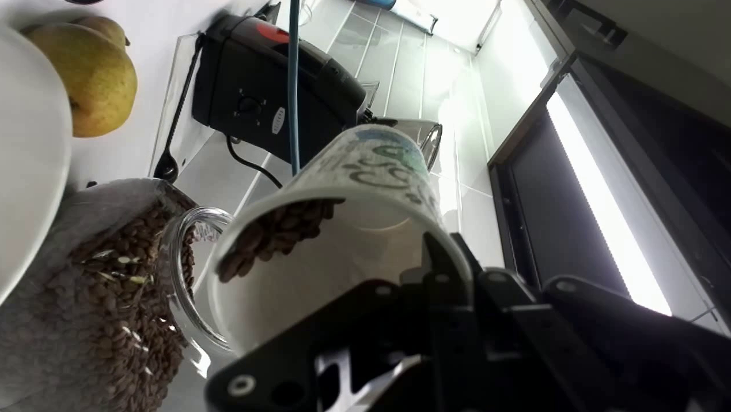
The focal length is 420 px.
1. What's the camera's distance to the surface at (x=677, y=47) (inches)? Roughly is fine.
45 in.
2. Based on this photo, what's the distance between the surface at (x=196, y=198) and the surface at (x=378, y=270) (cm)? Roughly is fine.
roughly 50 cm
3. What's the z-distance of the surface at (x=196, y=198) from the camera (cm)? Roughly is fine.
Around 63 cm.
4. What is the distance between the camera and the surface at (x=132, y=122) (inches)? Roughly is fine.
Depth: 17 in.
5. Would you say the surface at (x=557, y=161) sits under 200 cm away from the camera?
Yes
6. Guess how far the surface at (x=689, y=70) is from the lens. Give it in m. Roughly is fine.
I'd say 1.13 m.
